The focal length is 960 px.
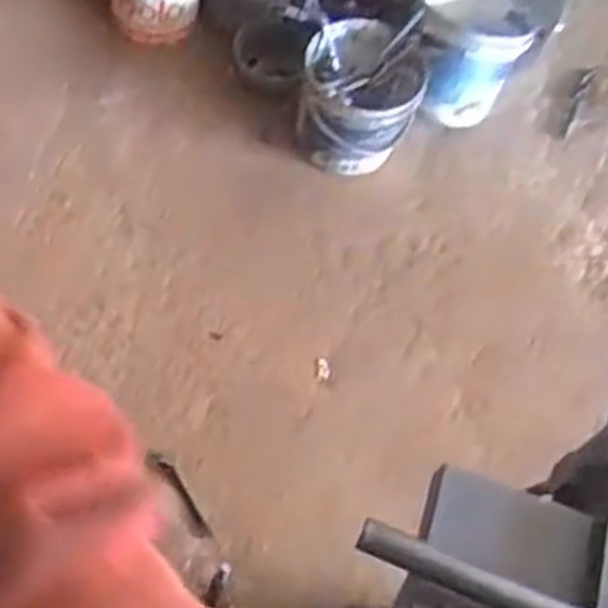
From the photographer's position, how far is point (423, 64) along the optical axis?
1.518 metres

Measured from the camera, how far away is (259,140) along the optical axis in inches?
63.13

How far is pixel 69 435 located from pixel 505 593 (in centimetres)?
36.3

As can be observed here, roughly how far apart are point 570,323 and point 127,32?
2.819ft

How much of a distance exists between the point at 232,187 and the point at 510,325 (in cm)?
48.7

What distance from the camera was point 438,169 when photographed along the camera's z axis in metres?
1.622

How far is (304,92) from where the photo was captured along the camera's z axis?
1492mm

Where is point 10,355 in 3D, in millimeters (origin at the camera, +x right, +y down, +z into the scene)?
(-86, 15, 275)

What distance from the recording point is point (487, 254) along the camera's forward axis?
1.571 metres

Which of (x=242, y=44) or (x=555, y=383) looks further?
(x=242, y=44)

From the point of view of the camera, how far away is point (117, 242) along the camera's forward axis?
1.489 meters

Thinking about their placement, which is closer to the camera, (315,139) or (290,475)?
(290,475)

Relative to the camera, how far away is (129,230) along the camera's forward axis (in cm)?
149.8

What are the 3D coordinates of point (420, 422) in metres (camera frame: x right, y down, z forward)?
(0.166, 0.170, 1.413)

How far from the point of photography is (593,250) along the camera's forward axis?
5.182ft

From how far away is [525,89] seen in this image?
1801 mm

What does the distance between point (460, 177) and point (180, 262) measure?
485 millimetres

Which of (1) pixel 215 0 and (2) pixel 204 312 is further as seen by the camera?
(1) pixel 215 0

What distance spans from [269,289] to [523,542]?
90.6cm

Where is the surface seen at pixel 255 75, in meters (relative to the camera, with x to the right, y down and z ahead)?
(-0.082, -0.384, 1.612)

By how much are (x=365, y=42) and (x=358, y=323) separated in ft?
1.515
